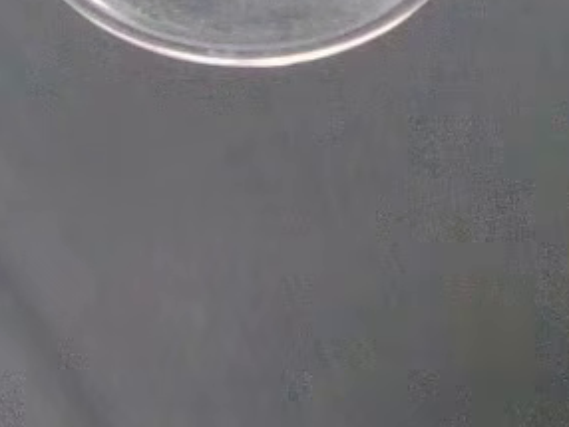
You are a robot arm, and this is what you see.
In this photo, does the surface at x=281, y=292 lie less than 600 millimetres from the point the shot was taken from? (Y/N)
Y
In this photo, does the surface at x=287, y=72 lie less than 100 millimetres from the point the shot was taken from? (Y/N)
N
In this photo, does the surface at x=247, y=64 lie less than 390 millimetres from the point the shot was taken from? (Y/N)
Y
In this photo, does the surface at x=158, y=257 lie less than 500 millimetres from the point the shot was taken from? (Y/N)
Y
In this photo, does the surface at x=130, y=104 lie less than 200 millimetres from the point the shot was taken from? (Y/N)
N
